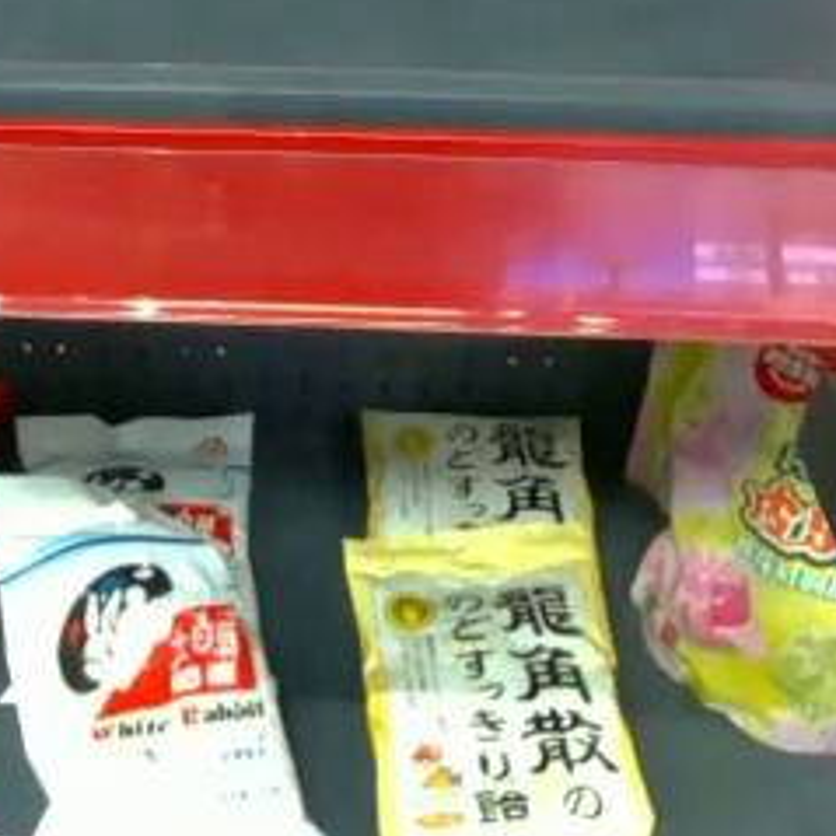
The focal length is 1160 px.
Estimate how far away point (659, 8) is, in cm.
21.9
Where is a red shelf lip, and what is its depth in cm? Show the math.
Position in the image: (285, 211)
Opposite edges: (281, 321), (285, 133)
Size in the image = √((285 - 281)² + (321 - 133)²) = 188 px
Real size ≈ 3.4 cm
Depth = focal length · real size / size in the image = 1160 · 3.4 / 188 = 21.0 cm
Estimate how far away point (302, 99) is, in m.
0.20
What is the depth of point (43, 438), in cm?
56.1
